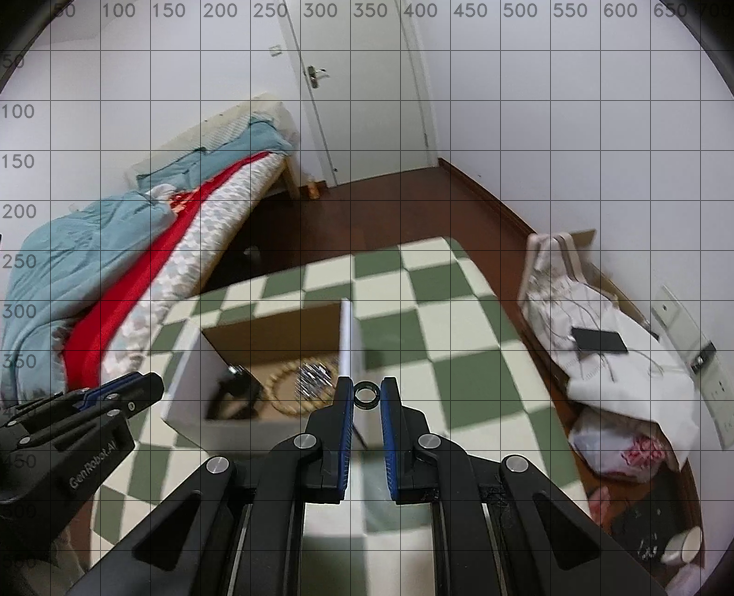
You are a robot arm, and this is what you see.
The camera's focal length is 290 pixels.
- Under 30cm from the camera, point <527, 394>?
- Yes.
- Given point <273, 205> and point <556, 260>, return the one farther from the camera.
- Out of point <273, 205> and point <556, 260>, the one further from the camera is point <273, 205>.
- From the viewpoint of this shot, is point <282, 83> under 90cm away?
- No.
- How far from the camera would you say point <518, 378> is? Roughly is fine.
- The distance between the camera and point <518, 378> comes out to 23cm.
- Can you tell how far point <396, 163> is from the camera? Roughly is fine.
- Along the camera's viewing axis, point <396, 163> is 209cm out.
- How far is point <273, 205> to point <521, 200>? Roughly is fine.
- From point <273, 205> to point <521, 200> it is 182cm.
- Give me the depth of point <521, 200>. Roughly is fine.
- The range from the camera to point <521, 200> is 108cm.
